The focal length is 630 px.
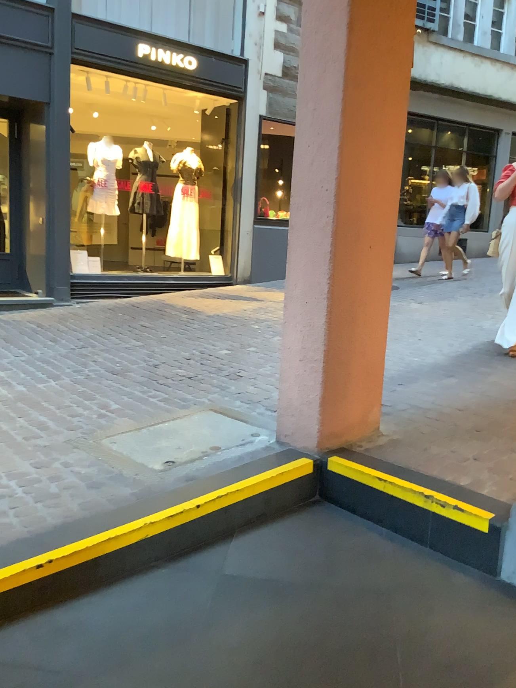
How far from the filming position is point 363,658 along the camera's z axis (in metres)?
1.83

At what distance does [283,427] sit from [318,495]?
361mm

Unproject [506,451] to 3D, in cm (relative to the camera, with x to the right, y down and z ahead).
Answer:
(113, 49, 290)

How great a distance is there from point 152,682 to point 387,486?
4.25ft

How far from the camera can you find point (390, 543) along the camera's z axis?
255 cm

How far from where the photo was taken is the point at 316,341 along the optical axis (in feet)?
9.64

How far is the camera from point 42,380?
13.7ft

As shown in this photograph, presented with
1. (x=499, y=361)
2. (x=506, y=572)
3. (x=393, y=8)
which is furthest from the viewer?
(x=499, y=361)

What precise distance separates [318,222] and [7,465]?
5.80 ft

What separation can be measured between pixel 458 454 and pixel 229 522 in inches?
43.7

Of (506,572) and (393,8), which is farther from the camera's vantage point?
(393,8)

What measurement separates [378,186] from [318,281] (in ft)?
1.74

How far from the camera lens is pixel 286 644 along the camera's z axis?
1.87m

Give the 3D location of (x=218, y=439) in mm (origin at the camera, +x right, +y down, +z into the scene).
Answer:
(-198, 472, 3126)

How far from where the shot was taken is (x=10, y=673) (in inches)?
66.6

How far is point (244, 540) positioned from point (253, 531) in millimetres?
85

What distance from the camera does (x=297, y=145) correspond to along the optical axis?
2.86 m

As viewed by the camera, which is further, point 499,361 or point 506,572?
point 499,361

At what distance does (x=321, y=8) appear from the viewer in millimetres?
2709

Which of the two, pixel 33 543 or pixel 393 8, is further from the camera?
pixel 393 8

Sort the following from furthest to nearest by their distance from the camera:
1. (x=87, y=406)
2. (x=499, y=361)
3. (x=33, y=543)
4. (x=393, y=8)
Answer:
(x=499, y=361) → (x=87, y=406) → (x=393, y=8) → (x=33, y=543)

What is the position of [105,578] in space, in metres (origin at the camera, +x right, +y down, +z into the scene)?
(-0.52, 0.80, 2.14)

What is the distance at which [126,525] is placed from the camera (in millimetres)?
2242
